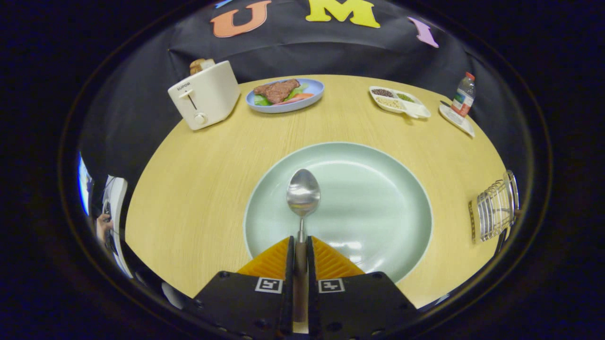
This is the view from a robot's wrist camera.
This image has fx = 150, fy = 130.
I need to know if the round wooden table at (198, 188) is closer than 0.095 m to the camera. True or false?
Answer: False.
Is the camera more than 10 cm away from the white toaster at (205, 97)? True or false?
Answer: True.
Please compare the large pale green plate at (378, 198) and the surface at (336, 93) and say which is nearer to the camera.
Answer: The large pale green plate at (378, 198).
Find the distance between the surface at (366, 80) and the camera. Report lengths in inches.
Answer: 18.0 in.
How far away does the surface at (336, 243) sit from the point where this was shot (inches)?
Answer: 5.6 in.
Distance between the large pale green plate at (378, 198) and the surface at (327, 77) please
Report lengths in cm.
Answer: 56.0 cm.
